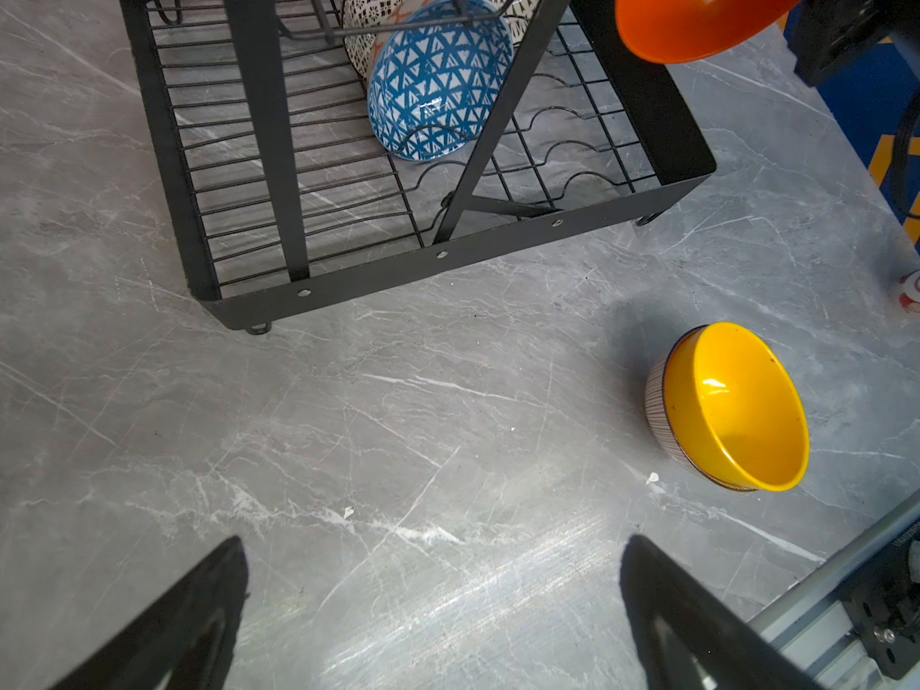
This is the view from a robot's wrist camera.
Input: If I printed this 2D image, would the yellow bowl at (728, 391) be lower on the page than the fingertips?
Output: no
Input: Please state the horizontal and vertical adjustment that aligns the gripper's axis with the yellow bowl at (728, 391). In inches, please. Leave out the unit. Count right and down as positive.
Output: 9.2, 3.5
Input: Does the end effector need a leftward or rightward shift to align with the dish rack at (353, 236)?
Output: left
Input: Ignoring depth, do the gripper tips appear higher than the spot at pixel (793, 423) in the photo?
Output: no
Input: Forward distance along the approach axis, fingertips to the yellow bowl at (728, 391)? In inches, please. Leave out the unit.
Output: 7.8
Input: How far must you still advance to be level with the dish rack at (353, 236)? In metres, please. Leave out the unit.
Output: 0.259
